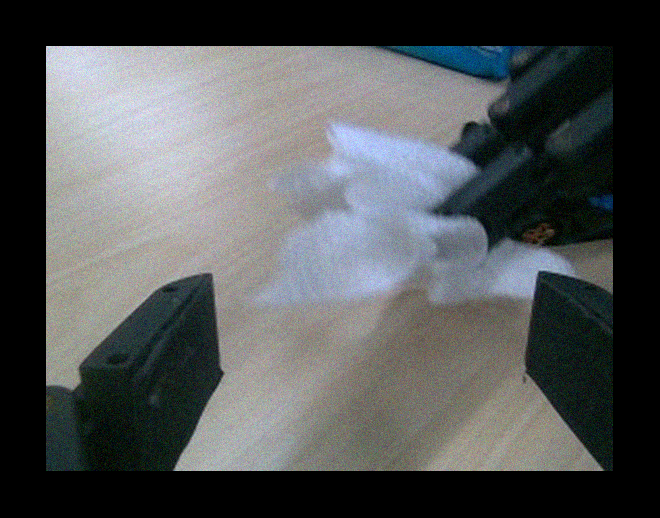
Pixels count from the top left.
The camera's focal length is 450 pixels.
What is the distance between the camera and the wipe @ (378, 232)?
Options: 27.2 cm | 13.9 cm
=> 13.9 cm
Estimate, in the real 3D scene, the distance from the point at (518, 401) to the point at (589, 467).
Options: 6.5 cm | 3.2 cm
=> 3.2 cm
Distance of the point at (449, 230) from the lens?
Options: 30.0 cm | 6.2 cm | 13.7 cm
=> 13.7 cm
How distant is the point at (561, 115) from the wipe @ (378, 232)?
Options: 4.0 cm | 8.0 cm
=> 8.0 cm
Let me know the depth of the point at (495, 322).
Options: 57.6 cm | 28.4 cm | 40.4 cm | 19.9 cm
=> 19.9 cm
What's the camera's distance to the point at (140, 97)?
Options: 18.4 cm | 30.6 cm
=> 30.6 cm
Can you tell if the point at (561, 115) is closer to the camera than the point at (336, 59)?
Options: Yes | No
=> Yes
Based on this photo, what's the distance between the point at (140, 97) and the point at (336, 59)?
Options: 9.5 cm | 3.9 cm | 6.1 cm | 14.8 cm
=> 14.8 cm
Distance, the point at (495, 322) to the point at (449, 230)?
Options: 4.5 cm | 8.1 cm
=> 8.1 cm
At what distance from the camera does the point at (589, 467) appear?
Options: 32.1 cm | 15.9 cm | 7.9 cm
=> 15.9 cm
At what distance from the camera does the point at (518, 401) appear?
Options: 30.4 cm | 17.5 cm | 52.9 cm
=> 17.5 cm
